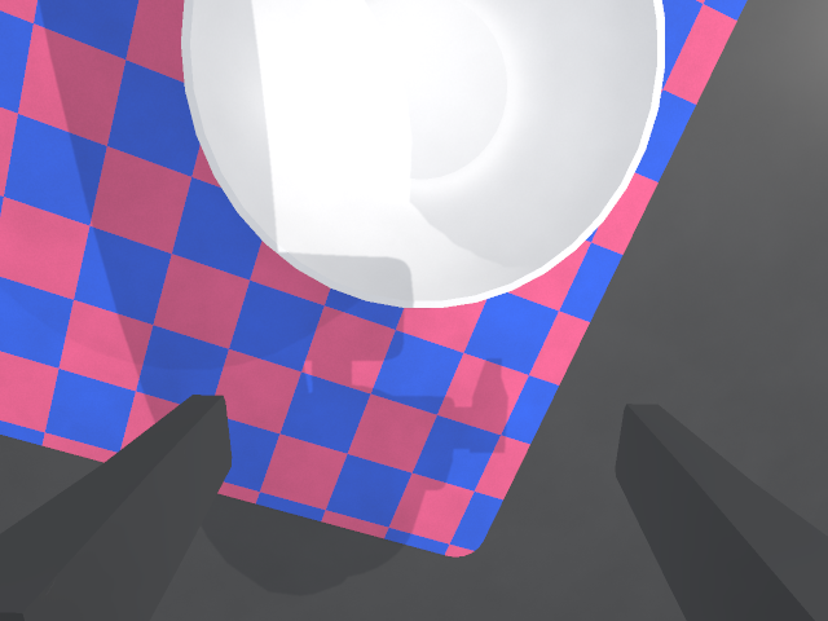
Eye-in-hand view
the point at x=269, y=568 side-to-side offset from the gripper axis	Left by 0.086 m.
TCP centering move for the point at x=318, y=588	Left by 0.059 m, down by 0.181 m.
TCP approach offset of the bowl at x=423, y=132	0.138 m.
end effector lateral offset to the point at x=783, y=384	Right by 0.192 m.
